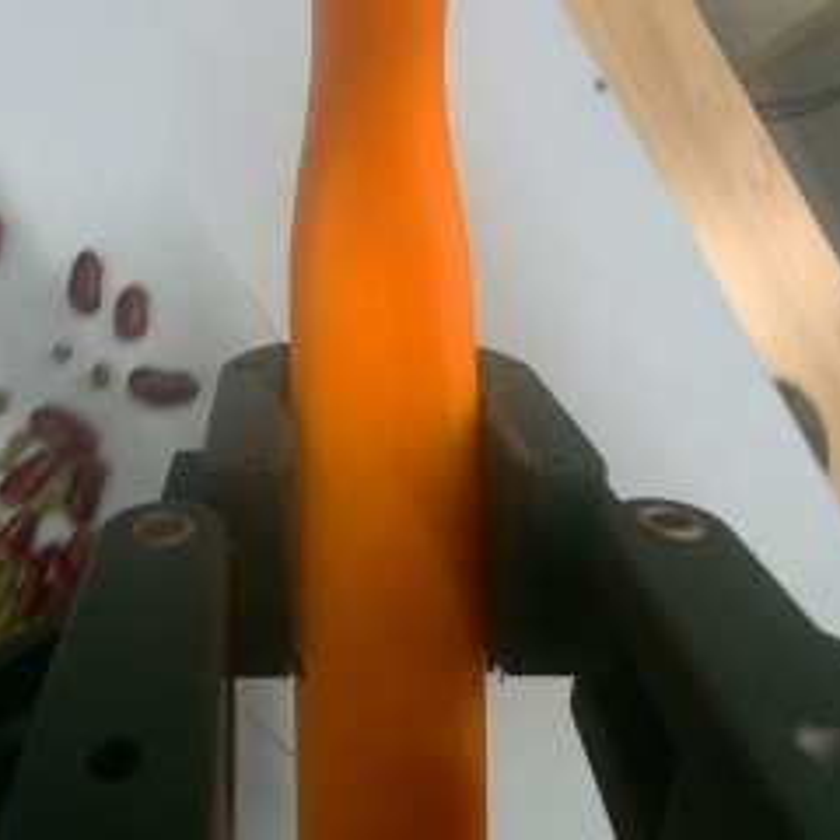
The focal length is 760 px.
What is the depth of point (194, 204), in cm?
19.9
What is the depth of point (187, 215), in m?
0.197
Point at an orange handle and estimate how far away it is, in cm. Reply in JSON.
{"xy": [390, 694], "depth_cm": 8.3}
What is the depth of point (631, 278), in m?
0.255
